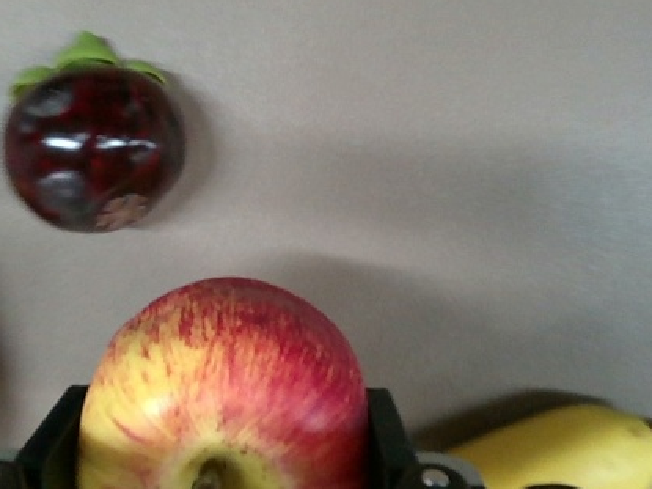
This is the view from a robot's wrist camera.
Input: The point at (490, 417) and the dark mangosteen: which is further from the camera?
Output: point at (490, 417)
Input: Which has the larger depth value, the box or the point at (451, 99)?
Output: Can't see any box.
